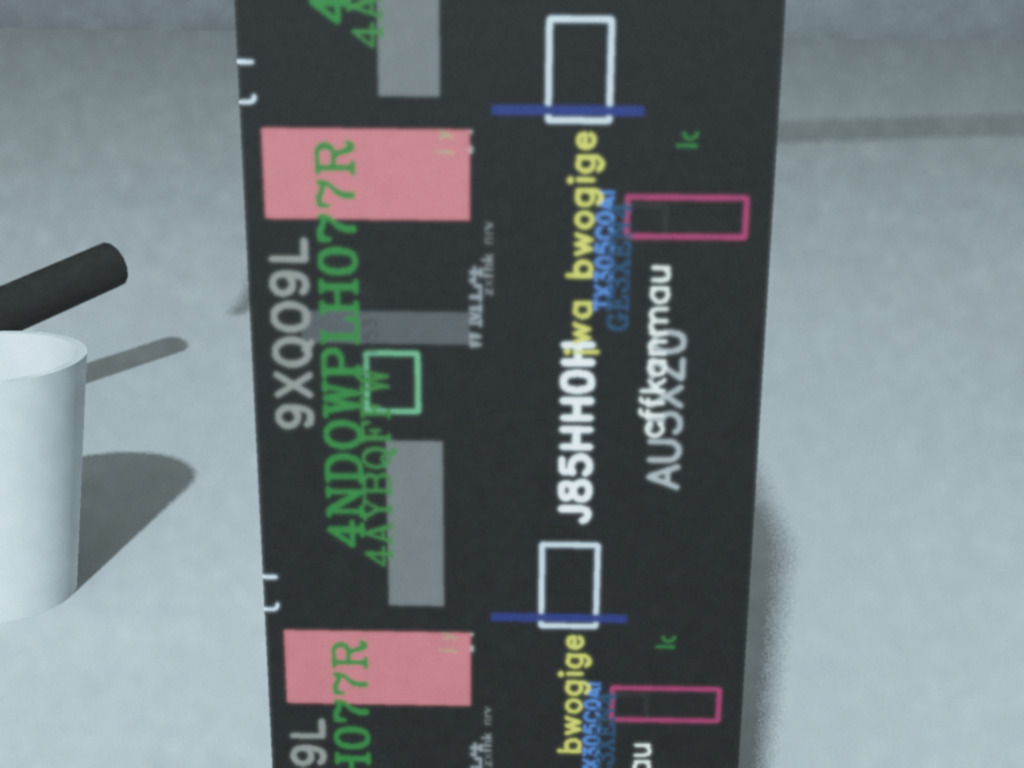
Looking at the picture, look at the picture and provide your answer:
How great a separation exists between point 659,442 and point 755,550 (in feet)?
1.202

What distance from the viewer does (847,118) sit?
6.195 feet

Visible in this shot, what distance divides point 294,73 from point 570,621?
0.067 metres

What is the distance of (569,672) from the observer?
0.528 feet

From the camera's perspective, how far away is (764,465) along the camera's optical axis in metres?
0.593

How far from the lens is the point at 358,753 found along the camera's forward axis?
0.540 ft

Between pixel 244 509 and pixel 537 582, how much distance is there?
399mm

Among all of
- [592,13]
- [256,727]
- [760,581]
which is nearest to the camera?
[592,13]

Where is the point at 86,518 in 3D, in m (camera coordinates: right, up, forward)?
(-0.162, -0.051, 0.532)

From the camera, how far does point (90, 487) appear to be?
22.17 inches

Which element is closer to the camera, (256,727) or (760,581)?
(256,727)

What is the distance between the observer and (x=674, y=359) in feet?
0.492

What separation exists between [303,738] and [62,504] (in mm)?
310

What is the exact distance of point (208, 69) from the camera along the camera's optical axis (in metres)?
2.622

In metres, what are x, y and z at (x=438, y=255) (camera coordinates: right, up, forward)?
(-0.008, 0.014, 0.147)

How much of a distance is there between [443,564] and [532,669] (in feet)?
0.054

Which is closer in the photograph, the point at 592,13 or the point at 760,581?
the point at 592,13

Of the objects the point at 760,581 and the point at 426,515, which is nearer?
the point at 426,515

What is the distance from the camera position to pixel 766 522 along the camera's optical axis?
20.98 inches

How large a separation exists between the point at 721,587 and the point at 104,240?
959 millimetres

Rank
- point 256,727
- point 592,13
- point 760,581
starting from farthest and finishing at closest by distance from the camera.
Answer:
point 760,581 → point 256,727 → point 592,13

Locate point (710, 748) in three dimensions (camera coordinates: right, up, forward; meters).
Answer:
(0.023, -0.043, 0.164)

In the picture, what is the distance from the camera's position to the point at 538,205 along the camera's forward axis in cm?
14.5
